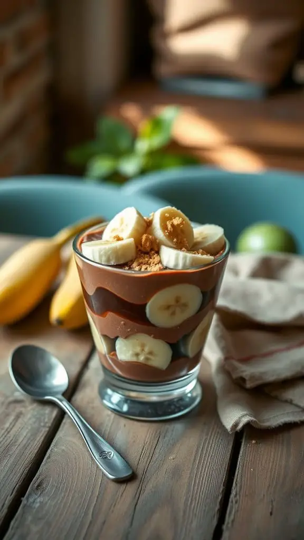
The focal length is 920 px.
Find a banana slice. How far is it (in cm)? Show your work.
Pixel: (173, 305)
Opposite edges: (148, 318), (200, 292)
Size in pixels = √((200 - 148)² + (318 - 292)²) = 58 px
Real size ≈ 3.2 cm
Distance from the camera = focal length · real size / size in pixels = 920 · 3.2 / 58 = 50.8 cm
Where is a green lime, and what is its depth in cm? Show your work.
Pixel: (265, 239)
Opposite edges: (237, 238), (295, 240)
Size in pixels = √((295 - 237)² + (240 - 238)²) = 58 px
Real size ≈ 4.9 cm
Distance from the camera = focal length · real size / size in pixels = 920 · 4.9 / 58 = 77.7 cm
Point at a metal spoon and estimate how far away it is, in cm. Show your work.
Pixel: (51, 388)
Opposite edges: (16, 348), (125, 479)
Size in pixels = √((125 - 16)² + (479 - 348)²) = 170 px
Real size ≈ 10.3 cm
Distance from the camera = focal length · real size / size in pixels = 920 · 10.3 / 170 = 55.7 cm
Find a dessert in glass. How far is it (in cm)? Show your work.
Pixel: (151, 307)
Opposite edges: (149, 418), (154, 212)
Size in pixels = √((154 - 149)² + (418 - 212)²) = 206 px
Real size ≈ 11.5 cm
Distance from the camera = focal length · real size / size in pixels = 920 · 11.5 / 206 = 51.4 cm
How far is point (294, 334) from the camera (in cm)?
60.3
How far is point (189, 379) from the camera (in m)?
0.54
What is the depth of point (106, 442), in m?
0.51
